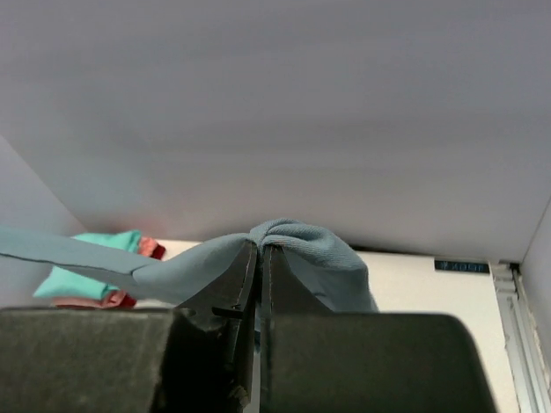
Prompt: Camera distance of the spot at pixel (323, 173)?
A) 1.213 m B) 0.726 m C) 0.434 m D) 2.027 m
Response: B

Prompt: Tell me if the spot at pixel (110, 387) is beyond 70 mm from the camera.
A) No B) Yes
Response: A

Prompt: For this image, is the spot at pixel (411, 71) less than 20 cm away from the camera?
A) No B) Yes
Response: A

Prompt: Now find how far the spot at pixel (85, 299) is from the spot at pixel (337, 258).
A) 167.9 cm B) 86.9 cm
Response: B

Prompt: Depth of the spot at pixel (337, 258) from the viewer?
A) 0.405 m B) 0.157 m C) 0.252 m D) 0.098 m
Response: B

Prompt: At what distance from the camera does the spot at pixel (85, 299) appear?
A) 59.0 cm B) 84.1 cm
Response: B

